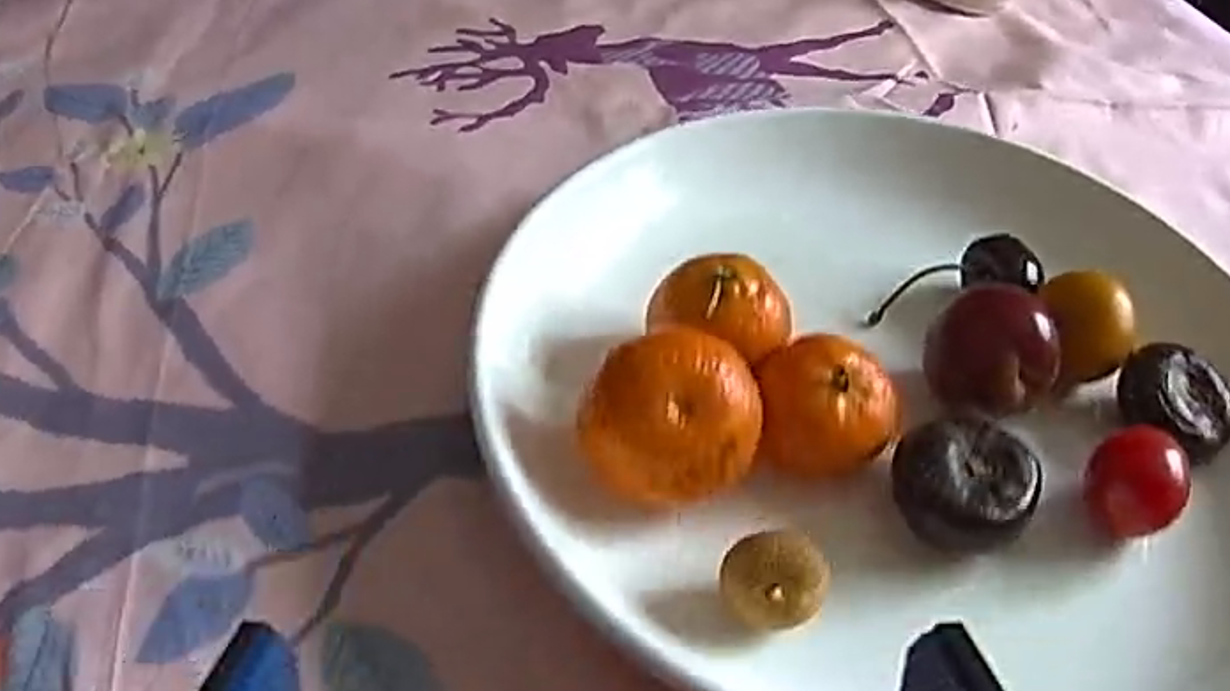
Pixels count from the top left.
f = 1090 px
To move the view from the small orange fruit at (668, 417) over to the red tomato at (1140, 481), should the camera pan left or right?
right

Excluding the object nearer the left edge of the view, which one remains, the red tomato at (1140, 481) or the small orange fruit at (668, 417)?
the red tomato

